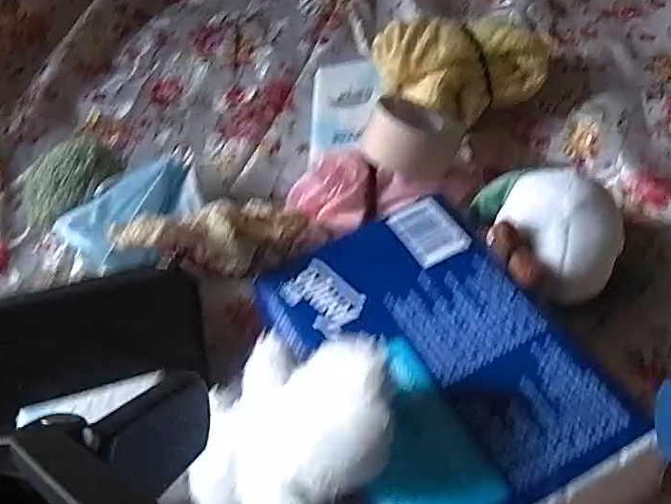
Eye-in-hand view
### What length does the white plush near (561, 211) have in centimetres? Answer in a sentence.
Along its longest axis, the white plush near (561, 211) measures 5.7 cm.

### If you measured straight from the blue tissue box near (518, 456) to the white plush near (561, 211) with a ruler, what would you get in centimetres? Answer in a sentence.
The distance from the blue tissue box near (518, 456) to the white plush near (561, 211) is 10.5 cm.

